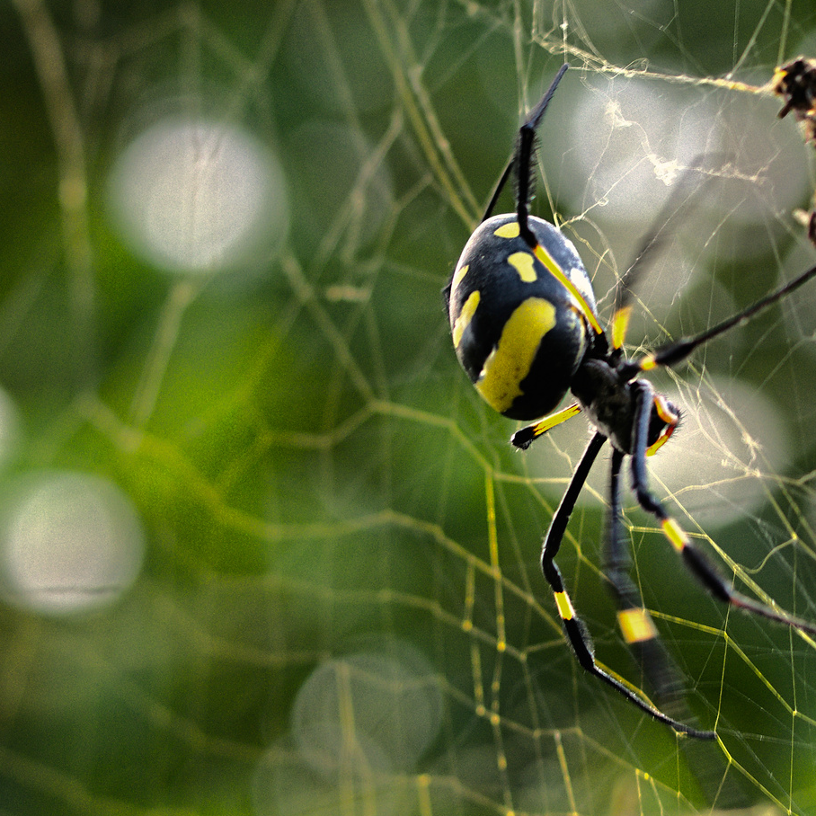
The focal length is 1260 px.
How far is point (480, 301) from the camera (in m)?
0.09
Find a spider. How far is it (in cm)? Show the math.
Location: (625, 412)
Edge pixels: (520, 127), (713, 735)
Size in pixels = √((713 - 520)² + (735 - 127)²) = 638 px
Real size ≈ 4.6 cm
Depth = focal length × real size / size in pixels = 1260 × 4.6 / 638 = 9.1 cm
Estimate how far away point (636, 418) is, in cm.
9.1
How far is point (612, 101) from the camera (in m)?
0.10
